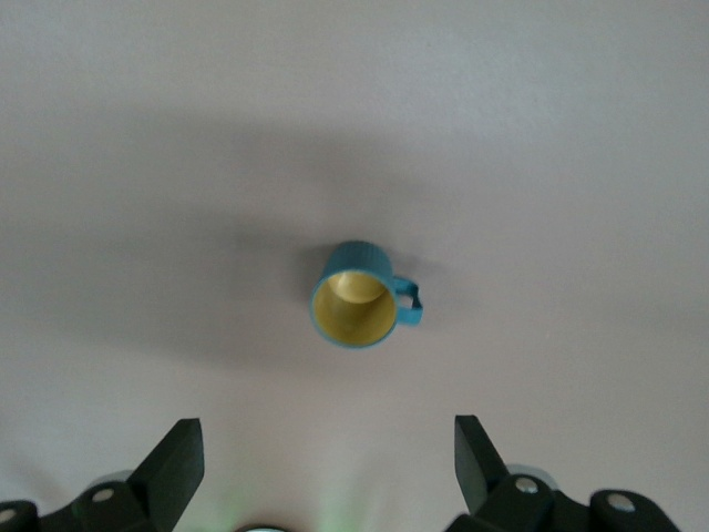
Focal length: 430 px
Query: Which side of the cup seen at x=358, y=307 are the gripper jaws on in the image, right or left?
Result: Left
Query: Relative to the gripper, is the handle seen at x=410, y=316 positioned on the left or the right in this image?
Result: Right
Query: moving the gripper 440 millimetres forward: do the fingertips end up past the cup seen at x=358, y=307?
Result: Yes
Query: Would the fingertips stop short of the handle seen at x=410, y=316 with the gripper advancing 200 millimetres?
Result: Yes
